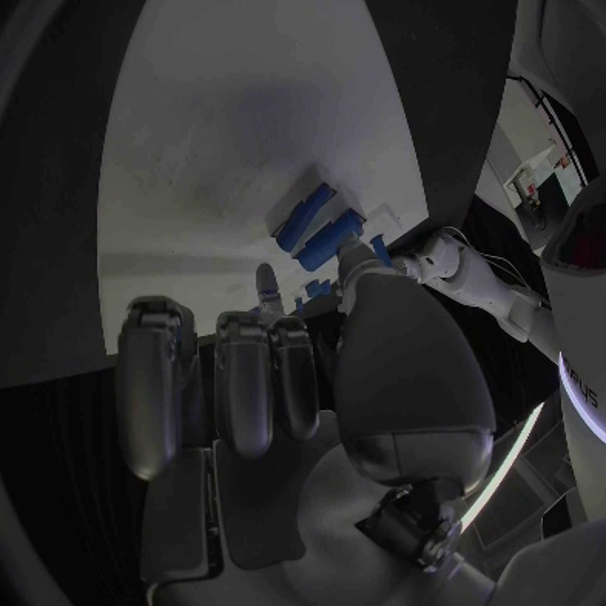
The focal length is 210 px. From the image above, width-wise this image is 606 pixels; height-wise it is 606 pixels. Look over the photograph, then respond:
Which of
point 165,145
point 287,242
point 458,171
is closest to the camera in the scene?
point 165,145

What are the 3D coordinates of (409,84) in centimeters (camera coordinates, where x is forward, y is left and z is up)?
(8.4, -6.0, 10.2)

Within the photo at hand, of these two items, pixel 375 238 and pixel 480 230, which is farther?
pixel 480 230

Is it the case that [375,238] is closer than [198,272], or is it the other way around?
[198,272]

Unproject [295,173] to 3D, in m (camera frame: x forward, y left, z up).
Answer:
(0.122, 0.006, 0.066)

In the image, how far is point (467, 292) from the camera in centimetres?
39.8

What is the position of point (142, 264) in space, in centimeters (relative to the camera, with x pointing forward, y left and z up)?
(11.9, 11.1, 2.0)

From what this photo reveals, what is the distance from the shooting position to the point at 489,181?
0.936 m

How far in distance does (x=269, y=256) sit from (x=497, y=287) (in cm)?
55.5

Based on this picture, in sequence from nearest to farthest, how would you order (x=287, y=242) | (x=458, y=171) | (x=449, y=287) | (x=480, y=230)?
(x=287, y=242), (x=458, y=171), (x=449, y=287), (x=480, y=230)

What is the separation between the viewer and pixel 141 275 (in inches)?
4.77

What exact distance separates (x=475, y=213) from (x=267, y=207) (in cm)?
143.0

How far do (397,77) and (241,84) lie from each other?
82mm

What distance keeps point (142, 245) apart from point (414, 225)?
0.357 meters

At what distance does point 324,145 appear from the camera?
0.110m

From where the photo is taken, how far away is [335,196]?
0.455 ft

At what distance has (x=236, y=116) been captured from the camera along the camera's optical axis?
3.00 inches

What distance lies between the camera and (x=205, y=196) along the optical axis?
108mm

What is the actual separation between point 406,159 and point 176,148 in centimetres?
16.7

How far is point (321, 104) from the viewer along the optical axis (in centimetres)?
8.5

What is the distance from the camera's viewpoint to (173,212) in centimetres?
10.5

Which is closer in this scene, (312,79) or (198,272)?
(312,79)

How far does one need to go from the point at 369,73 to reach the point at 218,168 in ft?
0.287
